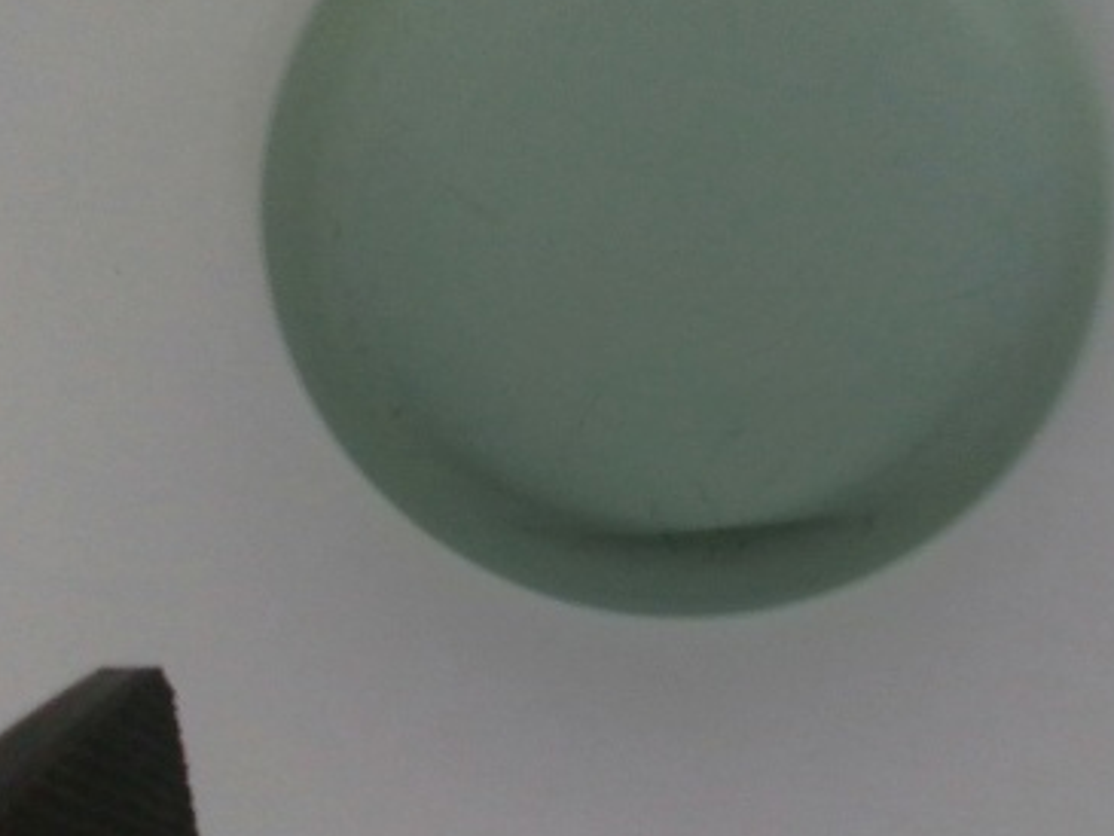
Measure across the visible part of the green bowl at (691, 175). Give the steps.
Physical span ≈ 18.8 cm
Opposite edges: (267, 236), (1103, 236)
Apparent span = 1103 - 267 = 836 px
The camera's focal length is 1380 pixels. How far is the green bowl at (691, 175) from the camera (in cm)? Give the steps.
Depth = focal length · physical span / apparent span = 1380 · 18.8 / 836 = 31.0 cm
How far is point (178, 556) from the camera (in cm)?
31.6
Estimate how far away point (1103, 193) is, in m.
0.316
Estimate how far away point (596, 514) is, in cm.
30.9
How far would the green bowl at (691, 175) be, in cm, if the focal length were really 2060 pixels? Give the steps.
Depth = focal length · physical span / apparent span = 2060 · 18.8 / 836 = 46.3 cm
